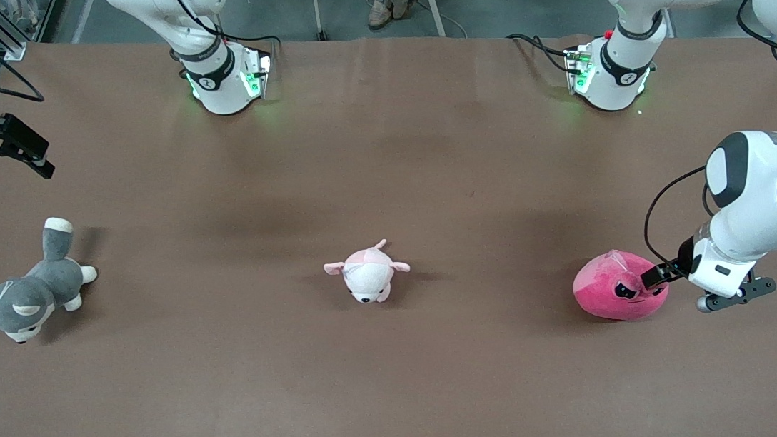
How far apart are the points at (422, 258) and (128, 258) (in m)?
0.714
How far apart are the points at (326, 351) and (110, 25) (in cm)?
245.8
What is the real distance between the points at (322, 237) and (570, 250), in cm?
60.4
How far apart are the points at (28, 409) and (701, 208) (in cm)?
162.1
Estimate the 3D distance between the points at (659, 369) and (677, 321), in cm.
12.2
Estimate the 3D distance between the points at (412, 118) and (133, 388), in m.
0.929
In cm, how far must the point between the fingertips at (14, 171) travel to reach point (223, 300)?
52.1
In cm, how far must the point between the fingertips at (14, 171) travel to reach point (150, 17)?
52.8
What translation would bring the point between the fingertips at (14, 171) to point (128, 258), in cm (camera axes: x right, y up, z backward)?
-14.5, -12.5, -49.7
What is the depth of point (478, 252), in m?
1.137
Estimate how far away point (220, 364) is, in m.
1.056
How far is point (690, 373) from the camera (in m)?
1.030
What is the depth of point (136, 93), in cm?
133.0
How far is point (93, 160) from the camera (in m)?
1.254
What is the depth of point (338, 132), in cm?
127.1
